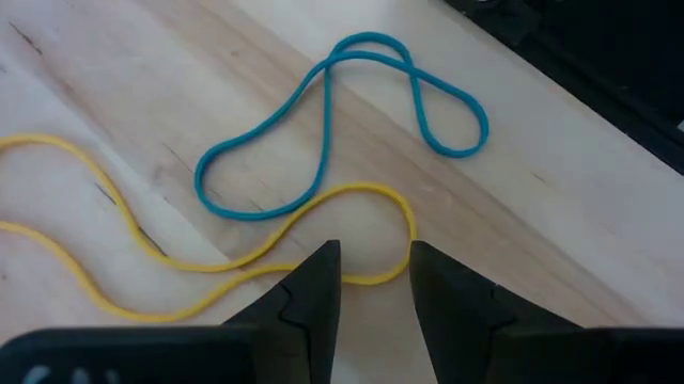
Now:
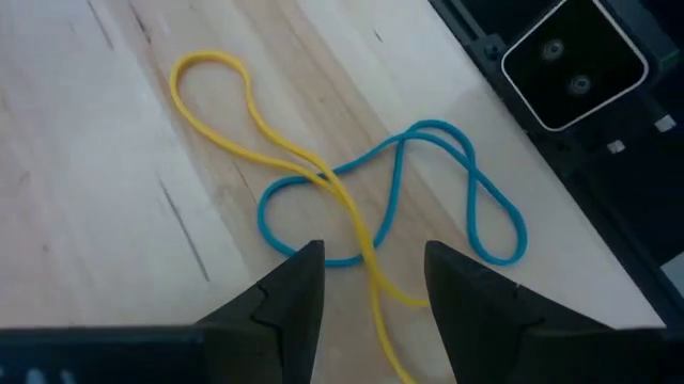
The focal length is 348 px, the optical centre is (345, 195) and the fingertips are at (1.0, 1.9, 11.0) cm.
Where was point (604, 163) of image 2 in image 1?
[558, 17]
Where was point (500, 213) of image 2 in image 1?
[454, 104]
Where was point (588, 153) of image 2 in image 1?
[540, 13]
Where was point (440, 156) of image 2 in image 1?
[374, 68]
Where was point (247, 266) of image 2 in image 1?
[207, 240]
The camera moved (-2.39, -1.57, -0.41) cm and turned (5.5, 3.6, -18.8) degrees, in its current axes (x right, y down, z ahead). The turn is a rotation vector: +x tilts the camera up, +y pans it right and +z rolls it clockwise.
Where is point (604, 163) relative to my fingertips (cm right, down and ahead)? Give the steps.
Same point in image 1: (558, 17)
Lens distortion: small
Corrected for the turn = (558, 17) rotated by (-5.5, -3.6, 18.8) degrees = (560, 130)
Parallax in x = 560 - 604 = -44 px
Pixels from centre = 560 - 345 = 215 px
Depth = (focal length × move right - pixels from centre × move ahead) / parallax = (348 × (-2.39) - 215 × (-0.41)) / (-44) = (-831.72 - (-88.15)) / (-44) = -743.57 / (-44) = 16.9 cm
Right of the camera ≈ 12.8 cm
Down from the camera ≈ -1.6 cm
Offset = (right, down, depth) - fingertips = (12.8, -1.6, 16.9) - (1.0, 1.9, 11.0) = (11.8, -3.5, 5.9) cm
If I closed now, would that point be between the fingertips? no
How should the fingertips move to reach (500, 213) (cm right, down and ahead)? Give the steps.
Same point in image 1: (454, 104)
Lens distortion: small
Corrected for the turn = (454, 104) rotated by (-5.5, -3.6, 18.8) degrees = (447, 175)
Parallax in x = 447 - 500 = -53 px
Pixels from centre = 447 - 345 = 102 px
Depth = (focal length × move right - pixels from centre × move ahead) / parallax = (348 × (-2.39) - 102 × (-0.41)) / (-53) = (-831.72 - (-41.82)) / (-53) = -789.9 / (-53) = 14.9 cm
Right of the camera = (x - centre x) × depth / focal length = (500 - 345) × 14.9 / 348 = 6.6 cm
Down from the camera = (y - centre y) × depth / focal length = (213 - 195) × 14.9 / 348 = 0.8 cm
Offset = (right, down, depth) - fingertips = (6.6, 0.8, 14.9) - (1.0, 1.9, 11.0) = (5.6, -1.1, 3.9) cm
If I closed now, would that point be between the fingertips? no
